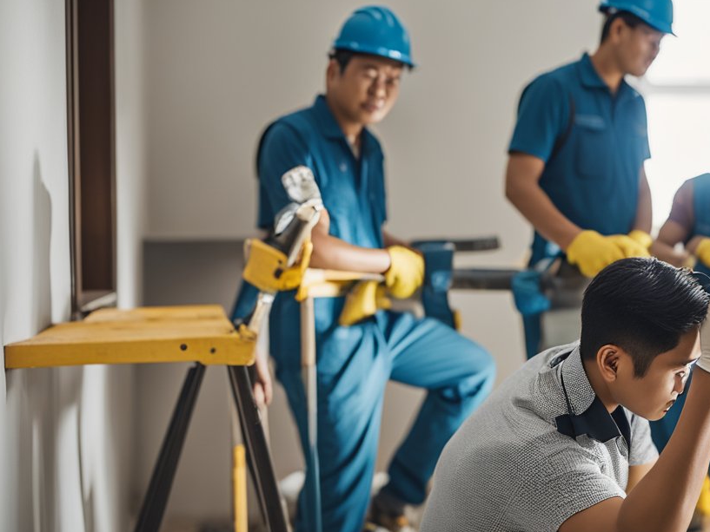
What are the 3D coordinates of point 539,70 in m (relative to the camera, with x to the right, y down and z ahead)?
(0.68, -0.72, 3.66)

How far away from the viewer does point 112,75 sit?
2.67 m

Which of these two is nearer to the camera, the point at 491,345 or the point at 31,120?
the point at 31,120

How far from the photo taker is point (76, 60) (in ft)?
6.70

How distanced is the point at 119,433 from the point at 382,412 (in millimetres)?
1085

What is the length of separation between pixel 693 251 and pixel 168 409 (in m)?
2.05

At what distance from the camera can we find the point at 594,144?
8.57 feet

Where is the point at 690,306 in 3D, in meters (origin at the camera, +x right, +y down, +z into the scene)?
(0.43, 0.05, 1.27)

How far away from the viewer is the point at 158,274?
3.72 m

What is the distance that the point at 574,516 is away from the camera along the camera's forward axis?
124cm

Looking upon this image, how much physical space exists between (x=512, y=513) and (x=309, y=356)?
3.52 ft

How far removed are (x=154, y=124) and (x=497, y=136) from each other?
1.24 meters

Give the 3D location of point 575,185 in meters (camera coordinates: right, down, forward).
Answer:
(0.59, -0.21, 2.62)

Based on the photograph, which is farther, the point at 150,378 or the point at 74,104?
the point at 150,378

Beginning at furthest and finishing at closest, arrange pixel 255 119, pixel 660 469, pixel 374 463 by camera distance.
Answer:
pixel 255 119 → pixel 374 463 → pixel 660 469

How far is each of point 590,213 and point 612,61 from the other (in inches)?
16.0

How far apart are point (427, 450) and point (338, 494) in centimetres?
45

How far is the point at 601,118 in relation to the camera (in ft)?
8.58

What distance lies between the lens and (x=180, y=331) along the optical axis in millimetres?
1681

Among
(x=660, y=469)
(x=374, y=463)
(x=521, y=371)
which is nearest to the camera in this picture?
(x=660, y=469)

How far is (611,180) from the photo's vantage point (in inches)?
104

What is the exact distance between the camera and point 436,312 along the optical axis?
269 cm

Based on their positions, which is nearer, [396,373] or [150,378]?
[396,373]
